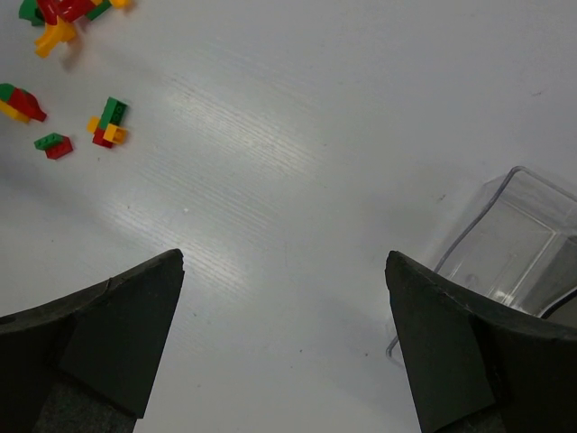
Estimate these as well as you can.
(1) Turn the image upside down: which of the red lego at pixel (22, 101) or the green lego at pixel (96, 13) would now appear higher?
Solution: the red lego
(2) Would the green brick at pixel (55, 139) survive a crop that discards the right half of the image?
Solution: yes
